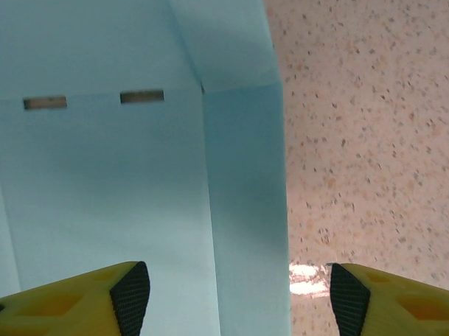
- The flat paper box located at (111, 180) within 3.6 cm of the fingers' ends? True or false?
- False.
